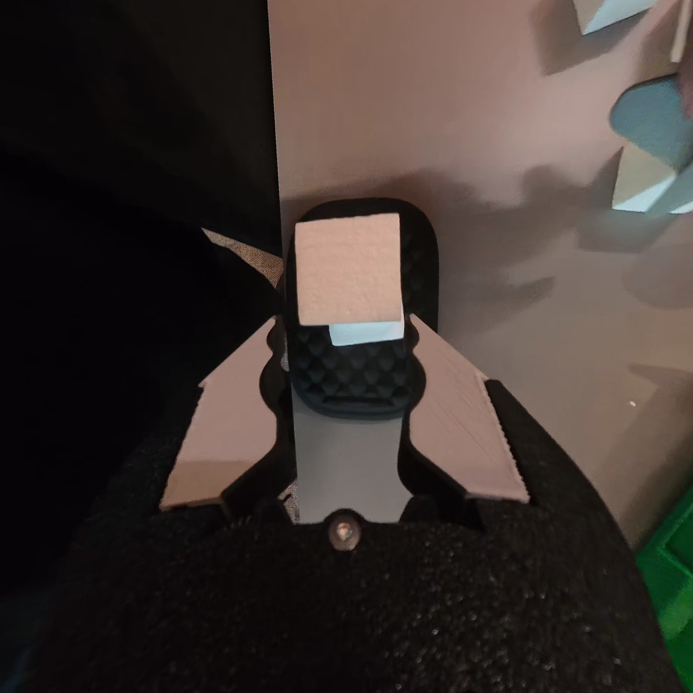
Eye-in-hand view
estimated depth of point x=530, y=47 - 22.3 centimetres
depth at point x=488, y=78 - 22.9 centimetres
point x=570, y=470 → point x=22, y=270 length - 21.2 centimetres
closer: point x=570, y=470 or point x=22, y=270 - point x=570, y=470
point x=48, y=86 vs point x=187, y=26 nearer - point x=48, y=86
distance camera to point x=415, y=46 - 23.4 centimetres
